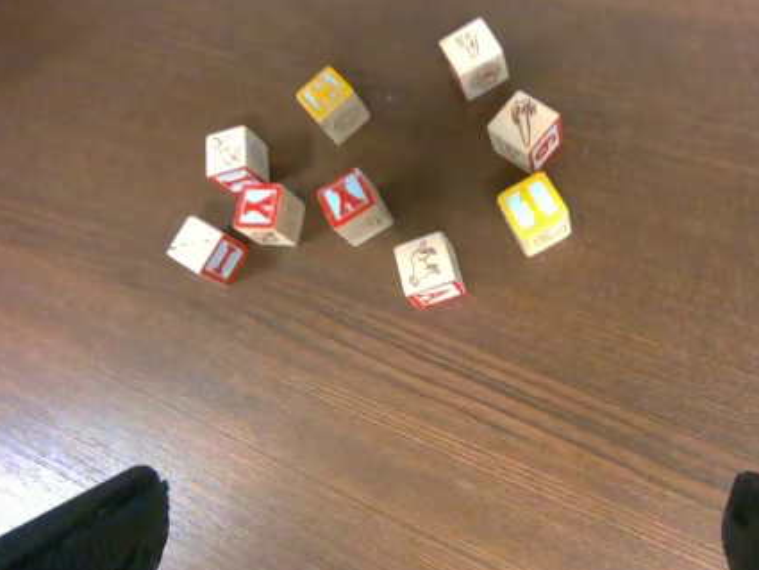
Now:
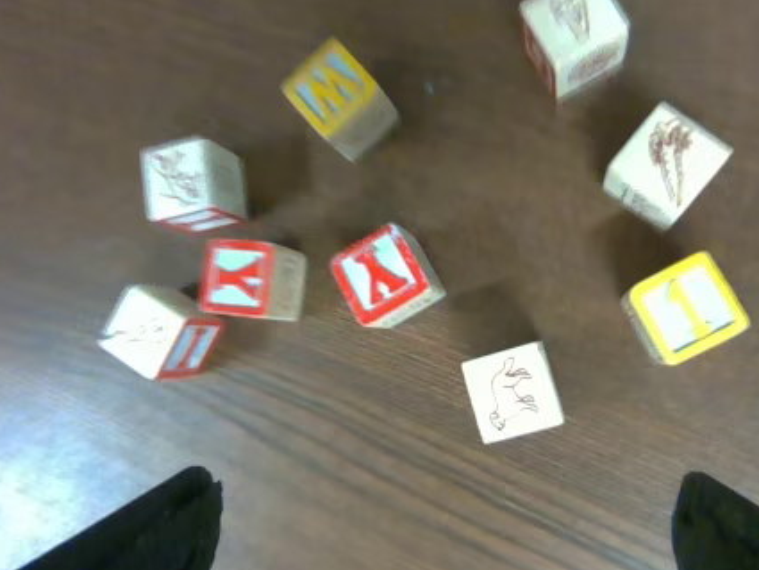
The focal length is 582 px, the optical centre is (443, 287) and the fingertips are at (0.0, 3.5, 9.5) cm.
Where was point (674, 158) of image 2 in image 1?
[525, 120]
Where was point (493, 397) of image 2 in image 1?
[412, 266]
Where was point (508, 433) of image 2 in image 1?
[420, 287]
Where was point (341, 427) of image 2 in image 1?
[321, 313]
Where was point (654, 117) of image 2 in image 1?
[514, 98]
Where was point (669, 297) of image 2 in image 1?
[521, 198]
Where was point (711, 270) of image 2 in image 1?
[546, 182]
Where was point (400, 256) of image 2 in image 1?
[359, 186]
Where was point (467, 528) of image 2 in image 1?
[400, 374]
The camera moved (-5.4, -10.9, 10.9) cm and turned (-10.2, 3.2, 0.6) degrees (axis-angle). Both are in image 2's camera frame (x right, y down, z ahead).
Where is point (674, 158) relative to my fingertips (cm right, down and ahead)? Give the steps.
Same point in image 1: (525, 120)
Lens distortion: small
Without the rotation = (525, 120) rotated by (10.2, -3.2, -0.6) degrees = (494, 1)
Disparity in x = 494 − 674 = -180 px
Pixels from centre = 494 − 443 = 51 px
Depth = (focal length × move right − pixels from centre × move ahead) / disparity = (582 × (-5.4) − 51 × 10.9) / (-180) = (-3142.8 − 555.9) / (-180) = -3698.7 / (-180) = 20.5 cm
Right of the camera = (x − centre x) × depth / focal length = (674 − 443) × 20.5 / 582 = 8.1 cm
Down from the camera = (y − centre y) × depth / focal length = (158 − 287) × 20.5 / 582 = -4.5 cm
Offset = (right, down, depth) − fingertips = (8.1, -4.5, 20.5) − (0.0, 3.5, 9.5) = (8.1, -8.0, 11.0) cm
Would closing now pinch that exact spot? no
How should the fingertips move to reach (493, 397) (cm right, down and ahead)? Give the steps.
Same point in image 1: (412, 266)
Lens distortion: small
Without the rotation = (412, 266) rotated by (10.2, -3.2, -0.6) degrees = (377, 161)
Disparity in y = 161 − 397 = -236 px
Pixels from centre = 161 − 287 = -126 px
Depth = (focal length × move down − pixels from centre × move ahead) / disparity = (582 × (-10.9) − (-126) × 10.9) / (-236) = (-6343.8 − (-1373.4)) / (-236) = -4970.4 / (-236) = 21.1 cm
Right of the camera = (x − centre x) × depth / focal length = (493 − 443) × 21.1 / 582 = 1.8 cm
Down from the camera = (y − centre y) × depth / focal length = (397 − 287) × 21.1 / 582 = 4.0 cm
Offset = (right, down, depth) − fingertips = (1.8, 4.0, 21.1) − (0.0, 3.5, 9.5) = (1.8, 0.5, 11.6) cm
Would closing now pinch that exact spot? no
